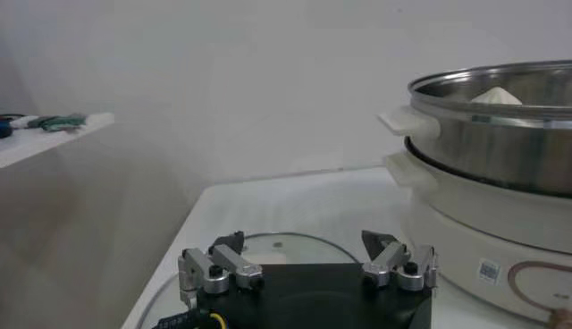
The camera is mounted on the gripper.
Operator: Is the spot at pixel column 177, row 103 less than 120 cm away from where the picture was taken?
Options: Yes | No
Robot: Yes
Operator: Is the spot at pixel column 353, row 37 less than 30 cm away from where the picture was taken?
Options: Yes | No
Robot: No
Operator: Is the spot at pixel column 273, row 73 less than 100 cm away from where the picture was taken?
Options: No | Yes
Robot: Yes
